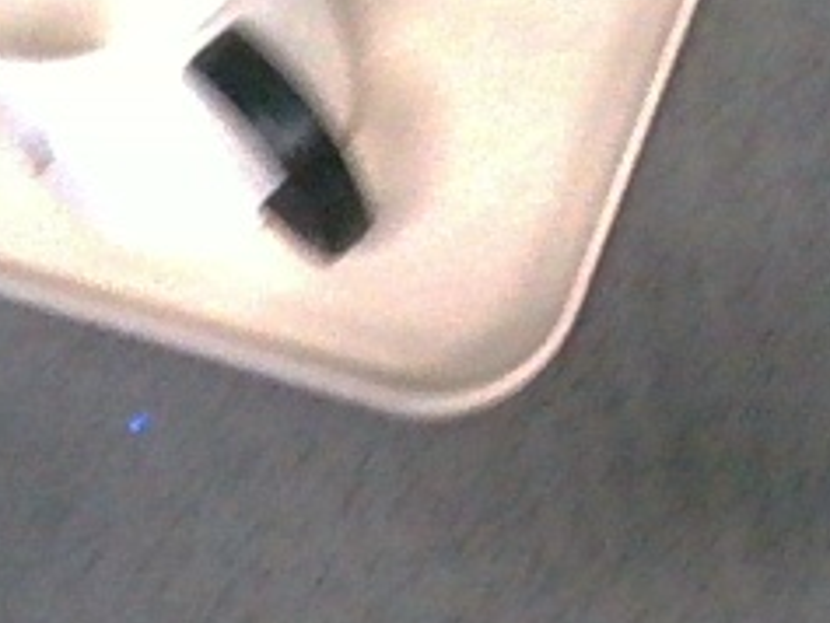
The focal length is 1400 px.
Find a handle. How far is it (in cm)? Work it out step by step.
Position in the image: (316, 197)
Edges: (220, 32), (341, 249)
Span in the image = sqrt((341 - 220)^2 + (249 - 32)^2) = 248 px
Real span: about 5.7 cm
Depth = focal length * real span / span in the image = 1400 * 5.7 / 248 = 32.2 cm
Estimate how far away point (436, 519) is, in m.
0.328
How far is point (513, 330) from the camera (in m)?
0.340
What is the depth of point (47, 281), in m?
0.375
